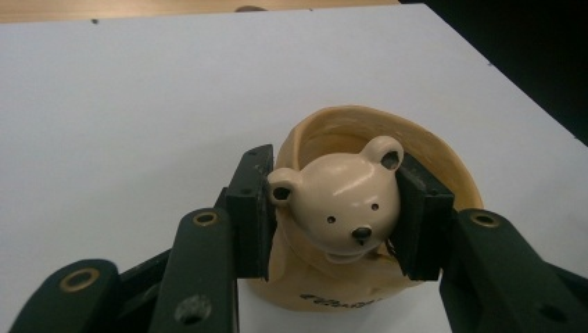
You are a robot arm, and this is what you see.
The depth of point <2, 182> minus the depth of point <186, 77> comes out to -72 mm.
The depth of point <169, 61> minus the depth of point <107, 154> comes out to 52 mm.
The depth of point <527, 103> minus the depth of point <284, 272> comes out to 236 mm.
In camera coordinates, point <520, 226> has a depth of 227 mm.
